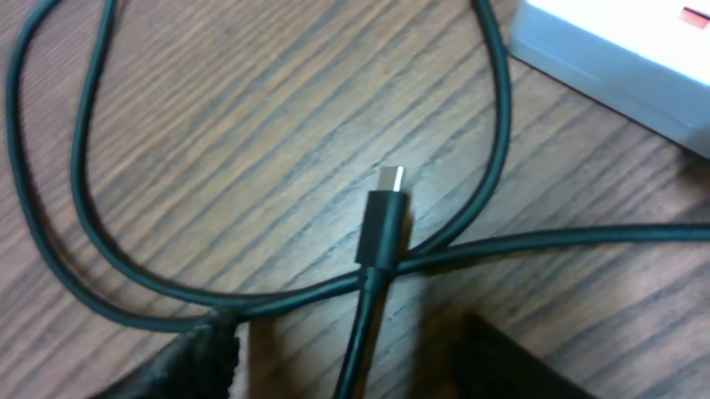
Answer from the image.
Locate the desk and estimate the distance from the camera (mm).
(222,132), 130 millimeters
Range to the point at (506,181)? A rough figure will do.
105 millimeters
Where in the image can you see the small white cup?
not visible
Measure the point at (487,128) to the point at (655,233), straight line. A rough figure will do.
50 millimeters
